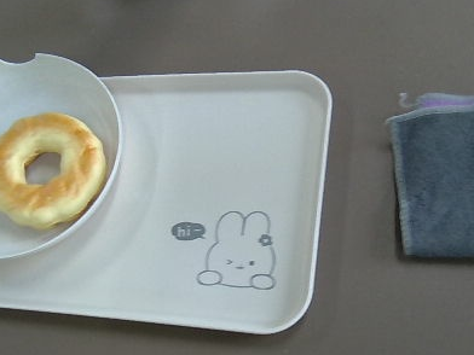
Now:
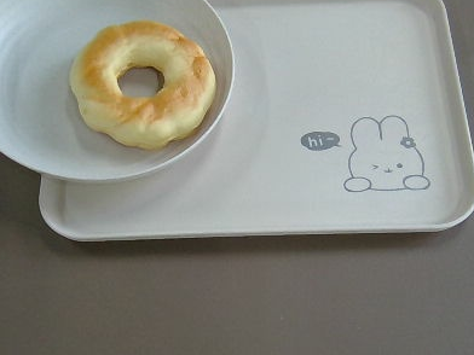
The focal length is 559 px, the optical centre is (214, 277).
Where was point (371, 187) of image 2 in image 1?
[221, 282]
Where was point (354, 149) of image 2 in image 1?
[216, 242]
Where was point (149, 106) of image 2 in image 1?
[35, 195]
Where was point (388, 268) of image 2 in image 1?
out of view
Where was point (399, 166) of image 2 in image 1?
[251, 263]
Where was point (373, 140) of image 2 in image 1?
[234, 235]
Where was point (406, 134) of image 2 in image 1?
[266, 232]
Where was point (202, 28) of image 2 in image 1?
[106, 118]
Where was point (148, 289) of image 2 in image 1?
[19, 353]
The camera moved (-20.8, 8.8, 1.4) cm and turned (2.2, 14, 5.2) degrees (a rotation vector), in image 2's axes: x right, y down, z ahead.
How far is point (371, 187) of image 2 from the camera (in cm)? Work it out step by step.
Match in image 1: (221, 282)
Lens distortion: small
With the camera's turn undone = (221, 282) rotated by (-2.2, -14, -5.2) degrees = (84, 310)
Shift in x = 84 - 371 = -287 px
Pixels from centre = 84 - 214 = -130 px
Depth = (focal length × move right - pixels from centre × move ahead) / shift = (559 × (-20.8) - (-130) × 1.4) / (-287) = (-11627.2 - (-182)) / (-287) = -11445.2 / (-287) = 39.9 cm
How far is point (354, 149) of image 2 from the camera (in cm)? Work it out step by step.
Match in image 1: (216, 242)
Lens distortion: small
With the camera's turn undone = (216, 242) rotated by (-2.2, -14, -5.2) degrees = (75, 269)
Shift in x = 75 - 354 = -279 px
Pixels from centre = 75 - 214 = -139 px
Depth = (focal length × move right - pixels from centre × move ahead) / shift = (559 × (-20.8) - (-139) × 1.4) / (-279) = (-11627.2 - (-194.6)) / (-279) = -11432.6 / (-279) = 41.0 cm
